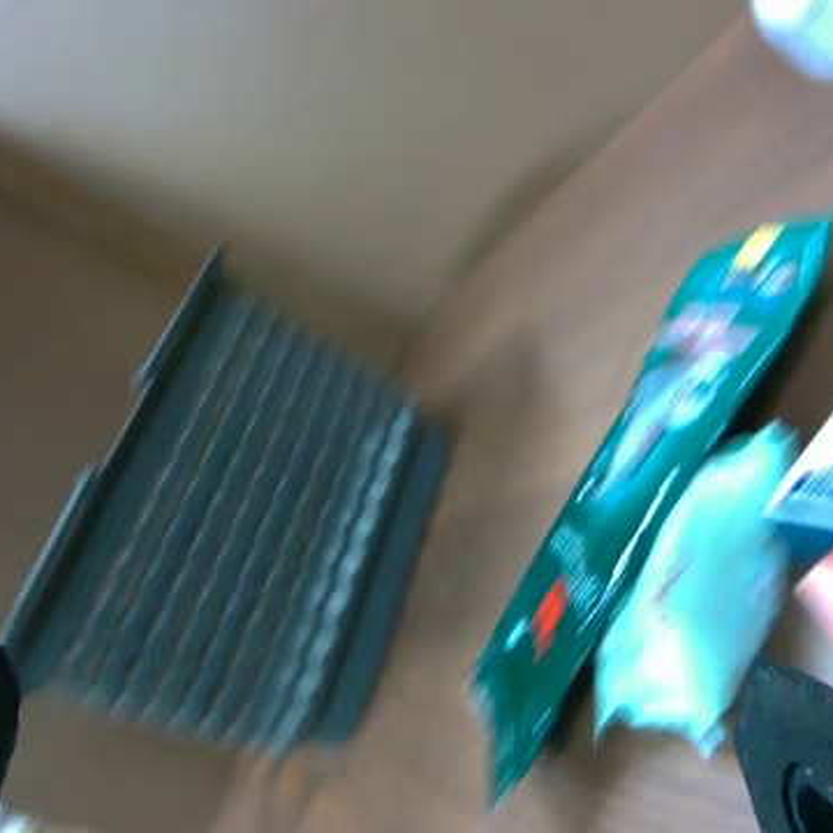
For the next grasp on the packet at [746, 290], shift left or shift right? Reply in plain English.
Should be right.
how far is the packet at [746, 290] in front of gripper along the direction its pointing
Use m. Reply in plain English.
Approx. 0.257 m.
